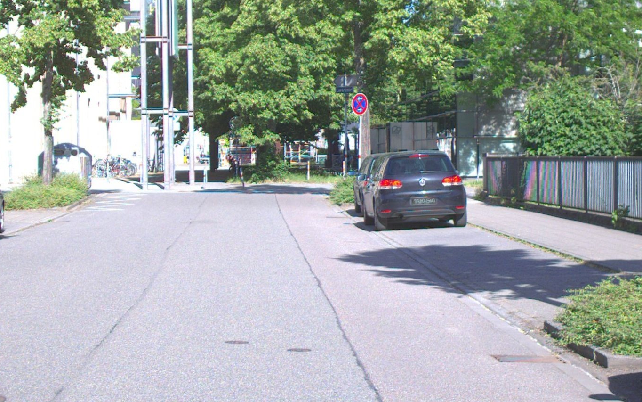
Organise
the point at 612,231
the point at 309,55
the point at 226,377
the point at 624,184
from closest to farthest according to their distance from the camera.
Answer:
the point at 226,377 < the point at 612,231 < the point at 624,184 < the point at 309,55

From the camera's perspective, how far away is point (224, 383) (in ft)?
34.3

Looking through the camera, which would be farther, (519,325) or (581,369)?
(519,325)

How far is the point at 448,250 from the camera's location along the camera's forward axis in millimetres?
23802

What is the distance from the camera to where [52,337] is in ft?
42.7

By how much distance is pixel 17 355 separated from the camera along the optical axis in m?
11.9

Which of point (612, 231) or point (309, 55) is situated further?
point (309, 55)

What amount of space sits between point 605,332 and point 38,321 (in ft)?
17.0

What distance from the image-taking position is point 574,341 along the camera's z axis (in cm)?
1246

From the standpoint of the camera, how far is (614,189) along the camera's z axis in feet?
95.9

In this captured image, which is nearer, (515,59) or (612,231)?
(612,231)

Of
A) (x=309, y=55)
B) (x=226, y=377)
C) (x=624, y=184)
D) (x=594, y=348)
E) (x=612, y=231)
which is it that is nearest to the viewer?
(x=226, y=377)

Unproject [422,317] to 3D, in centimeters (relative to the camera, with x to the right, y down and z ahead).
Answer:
(91, 104, 1449)

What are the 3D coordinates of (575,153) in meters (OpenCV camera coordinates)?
(5.71, -1.05, 36.31)

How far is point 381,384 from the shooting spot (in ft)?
34.7

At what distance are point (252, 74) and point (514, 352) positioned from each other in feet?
183

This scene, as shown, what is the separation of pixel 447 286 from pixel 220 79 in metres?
53.7

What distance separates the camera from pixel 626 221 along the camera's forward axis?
2776cm

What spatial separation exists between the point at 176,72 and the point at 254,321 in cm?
6090

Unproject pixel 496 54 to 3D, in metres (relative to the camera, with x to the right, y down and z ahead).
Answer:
(7.00, -5.79, 64.51)

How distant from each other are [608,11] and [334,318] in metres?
48.5

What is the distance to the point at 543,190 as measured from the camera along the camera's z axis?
3683 centimetres

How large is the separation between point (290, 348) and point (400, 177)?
1828cm
